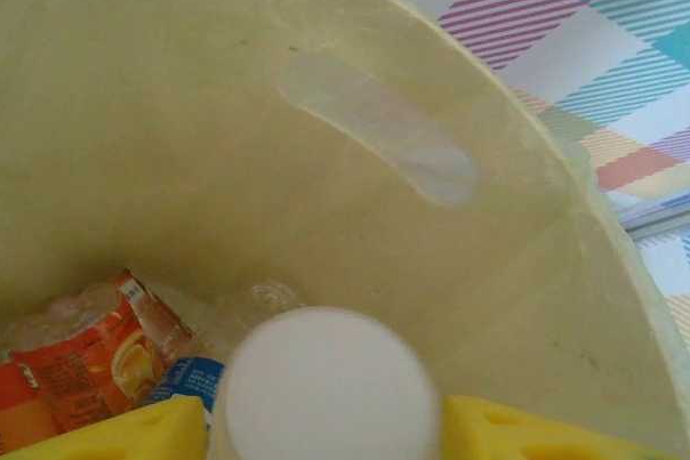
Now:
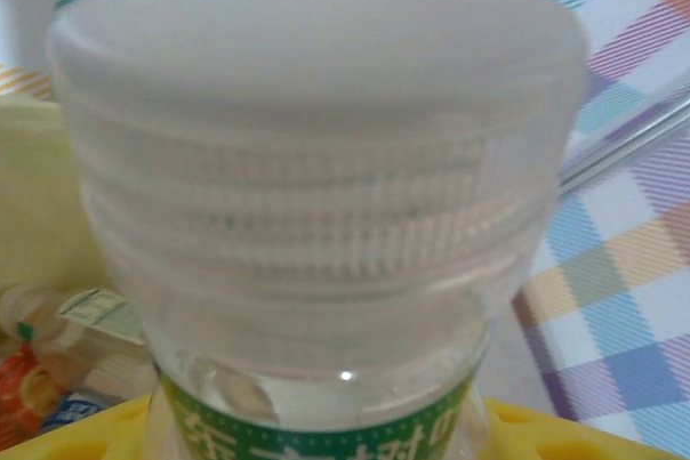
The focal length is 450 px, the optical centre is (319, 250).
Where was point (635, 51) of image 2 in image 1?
out of view
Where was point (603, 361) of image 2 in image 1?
out of view
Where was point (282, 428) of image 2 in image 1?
moved
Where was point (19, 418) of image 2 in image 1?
[109, 400]
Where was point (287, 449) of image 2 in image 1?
moved
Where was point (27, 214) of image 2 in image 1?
[170, 129]
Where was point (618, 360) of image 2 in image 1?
out of view
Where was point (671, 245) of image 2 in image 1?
out of view
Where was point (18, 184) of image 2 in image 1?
[176, 79]
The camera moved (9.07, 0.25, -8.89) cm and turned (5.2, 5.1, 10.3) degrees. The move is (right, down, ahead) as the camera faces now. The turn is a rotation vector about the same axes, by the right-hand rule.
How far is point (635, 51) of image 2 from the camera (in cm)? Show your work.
Same point in image 1: out of view, so can't triangulate
Depth by eye ≈ 52.3 cm
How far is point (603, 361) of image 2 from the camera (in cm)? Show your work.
Same point in image 1: out of view, so can't triangulate
Depth by eye ≈ 74.8 cm
